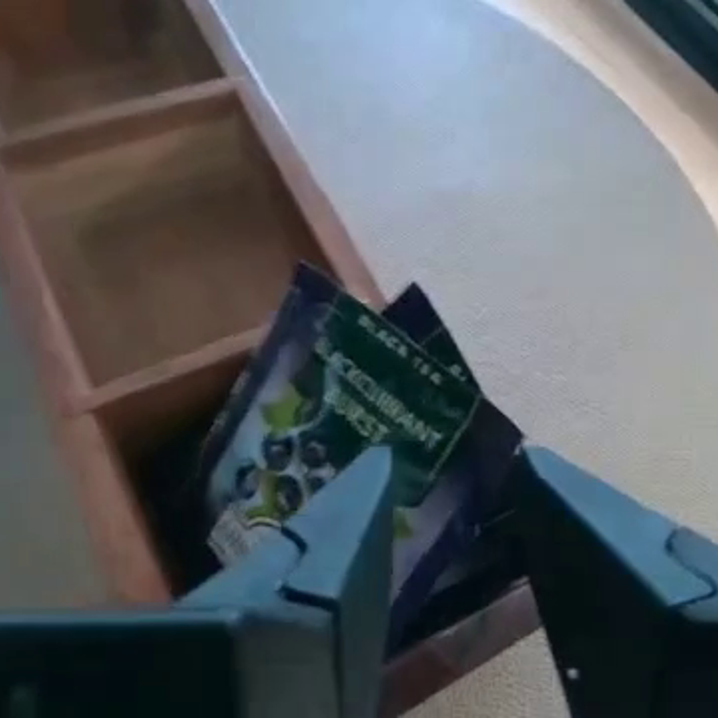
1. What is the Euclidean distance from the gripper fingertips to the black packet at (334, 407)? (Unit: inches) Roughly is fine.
1
